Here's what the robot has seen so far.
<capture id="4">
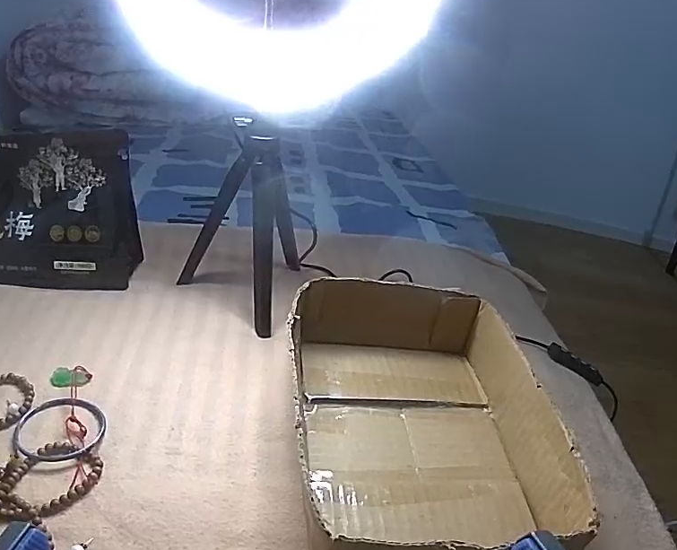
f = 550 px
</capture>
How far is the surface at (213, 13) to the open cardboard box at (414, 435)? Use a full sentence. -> Taking depth into account, the surface at (213, 13) and the open cardboard box at (414, 435) are 38.2 cm apart.
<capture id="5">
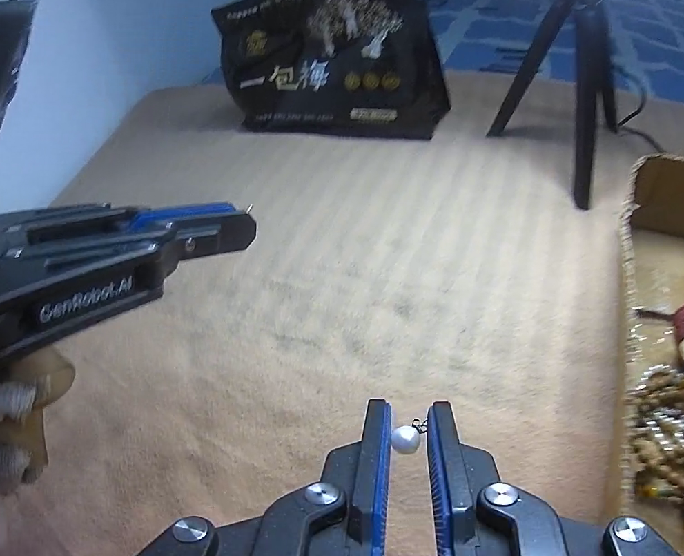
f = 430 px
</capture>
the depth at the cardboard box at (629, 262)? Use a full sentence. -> In camera coordinates, the cardboard box at (629, 262) has a depth of 16.9 cm.
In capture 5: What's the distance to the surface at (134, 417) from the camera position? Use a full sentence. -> Seen from the camera, the surface at (134, 417) lies at a depth of 25.6 cm.
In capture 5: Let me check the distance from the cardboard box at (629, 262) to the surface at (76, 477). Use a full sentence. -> A string stretched from the cardboard box at (629, 262) to the surface at (76, 477) would measure 36.8 cm.
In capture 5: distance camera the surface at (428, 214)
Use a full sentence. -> The distance from the camera to the surface at (428, 214) is 31.3 cm.
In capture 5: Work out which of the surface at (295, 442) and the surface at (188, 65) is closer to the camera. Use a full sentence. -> Between the surface at (295, 442) and the surface at (188, 65), the one closer to the camera is the surface at (295, 442).
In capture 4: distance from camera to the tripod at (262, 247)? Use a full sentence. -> The camera sees the tripod at (262, 247) at a depth of 50.3 cm.
